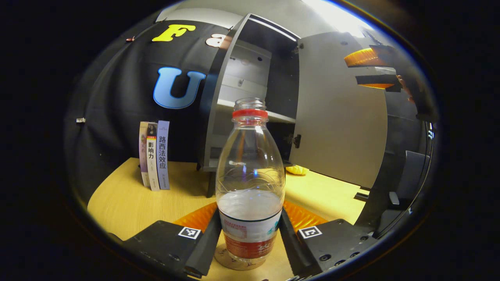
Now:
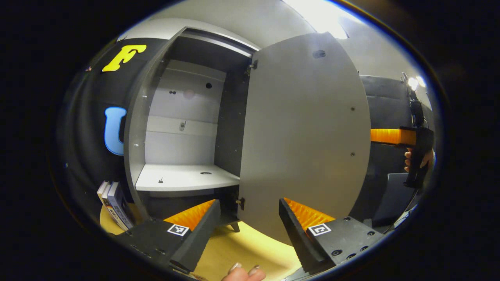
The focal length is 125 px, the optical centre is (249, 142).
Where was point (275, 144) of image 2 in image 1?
[325, 88]
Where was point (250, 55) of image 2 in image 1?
[296, 40]
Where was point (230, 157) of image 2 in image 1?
[283, 108]
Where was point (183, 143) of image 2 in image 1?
[239, 97]
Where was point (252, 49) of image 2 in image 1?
[296, 37]
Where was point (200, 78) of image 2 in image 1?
[253, 53]
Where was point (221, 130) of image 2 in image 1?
[272, 91]
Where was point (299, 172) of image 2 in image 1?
[343, 101]
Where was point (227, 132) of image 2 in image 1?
[280, 91]
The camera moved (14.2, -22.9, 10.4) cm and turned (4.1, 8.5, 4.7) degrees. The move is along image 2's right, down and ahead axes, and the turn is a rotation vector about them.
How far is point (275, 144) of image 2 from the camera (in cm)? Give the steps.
In image 1: (325, 88)
Lens distortion: too large to triangulate
Depth ≈ 31.4 cm
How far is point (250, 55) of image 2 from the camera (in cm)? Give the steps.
In image 1: (296, 40)
Lens distortion: too large to triangulate
Depth ≈ 42.1 cm
